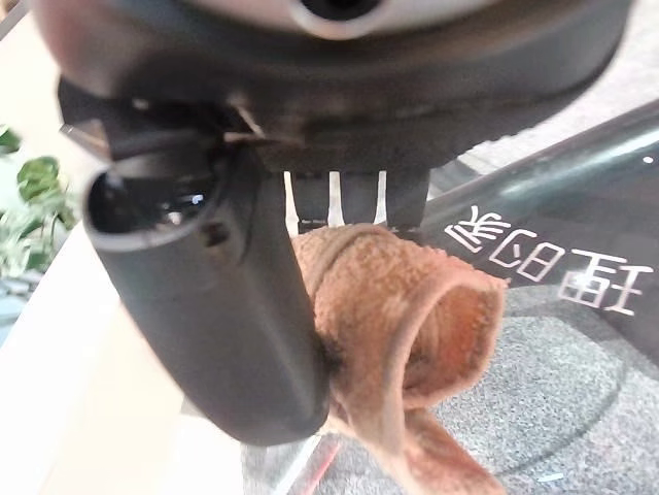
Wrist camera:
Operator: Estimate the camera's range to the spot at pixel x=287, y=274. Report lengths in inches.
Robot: Approximately 2.7 inches.
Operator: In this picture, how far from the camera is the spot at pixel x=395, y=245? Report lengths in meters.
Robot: About 0.085 meters.
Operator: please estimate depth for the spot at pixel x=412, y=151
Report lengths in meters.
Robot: Around 0.063 meters.
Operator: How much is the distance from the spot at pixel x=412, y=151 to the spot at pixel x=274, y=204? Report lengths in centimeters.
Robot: It's about 3.0 centimeters.
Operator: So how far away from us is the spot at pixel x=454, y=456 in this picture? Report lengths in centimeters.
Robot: Around 9.0 centimeters.
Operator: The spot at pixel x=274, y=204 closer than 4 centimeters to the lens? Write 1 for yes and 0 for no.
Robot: 0
